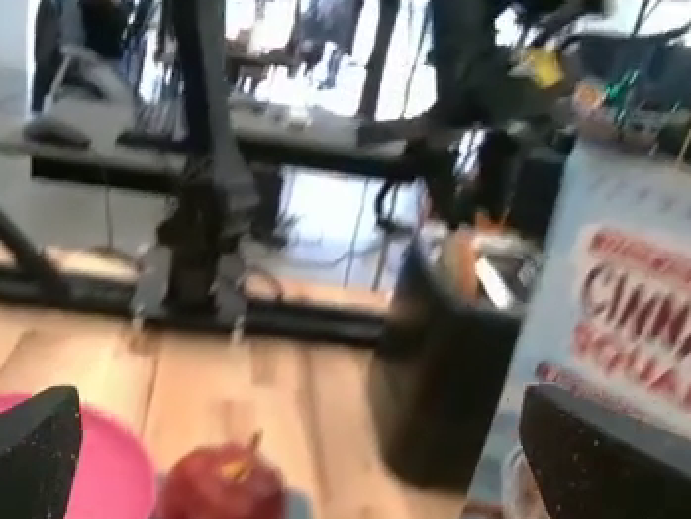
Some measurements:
(1) How far off is point <367, 169> from whoever took this picture, in cm?
Solution: It's roughly 113.0 centimeters from the lens.
(2) What's the distance to point <676, 494> from the camera position, in cm?
Solution: Somewhere near 7.9 centimeters.
(3) For point <299, 210> and point <420, 286>, which is farther from the camera?
Solution: point <299, 210>
(4) Point <434, 38> — depth, in cm?
Solution: 52.3 centimeters or so.
(5) Roughly how much farther back than point <113, 430> is point <442, 133>, in cm?
Solution: Just about 7.8 centimeters.
(6) How much is the distance from point <367, 169> to point <420, 286>, in cm?
Solution: Somewhere around 61.3 centimeters.
(7) How far does point <299, 210> sit from point <113, 430>, in cm?
Solution: Roughly 304.2 centimeters in a straight line.
